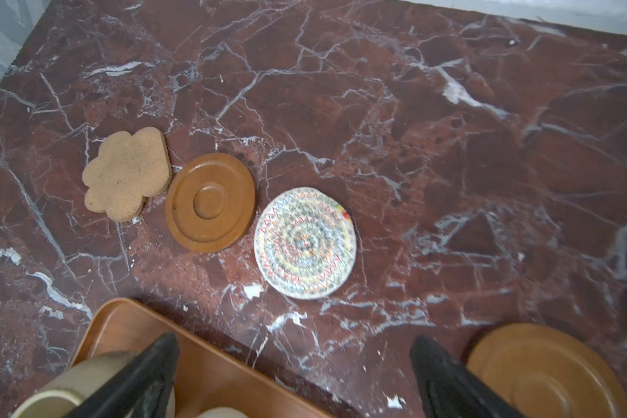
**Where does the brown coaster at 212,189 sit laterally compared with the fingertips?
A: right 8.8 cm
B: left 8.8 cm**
B

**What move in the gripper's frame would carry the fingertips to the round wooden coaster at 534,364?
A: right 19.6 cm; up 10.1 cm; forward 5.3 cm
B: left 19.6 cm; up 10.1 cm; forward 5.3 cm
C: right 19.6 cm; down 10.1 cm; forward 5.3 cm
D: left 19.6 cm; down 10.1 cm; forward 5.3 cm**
C

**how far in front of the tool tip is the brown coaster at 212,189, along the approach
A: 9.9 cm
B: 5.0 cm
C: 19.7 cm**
C

